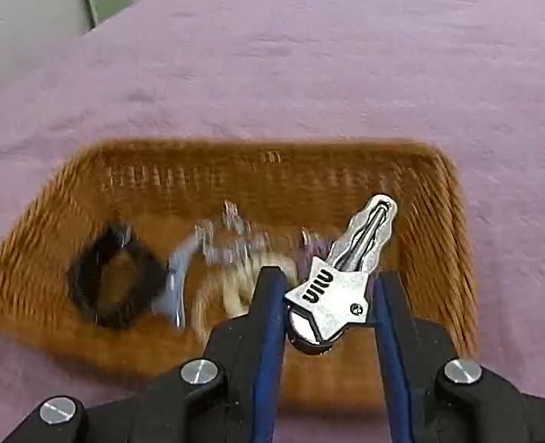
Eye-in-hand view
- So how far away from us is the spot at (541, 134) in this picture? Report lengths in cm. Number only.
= 41.2
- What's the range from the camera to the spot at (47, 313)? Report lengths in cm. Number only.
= 29.5
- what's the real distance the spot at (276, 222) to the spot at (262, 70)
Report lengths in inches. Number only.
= 12.5
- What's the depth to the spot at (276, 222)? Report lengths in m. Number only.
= 0.347
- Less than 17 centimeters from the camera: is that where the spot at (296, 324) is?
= yes
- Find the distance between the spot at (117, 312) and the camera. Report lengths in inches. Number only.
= 10.6
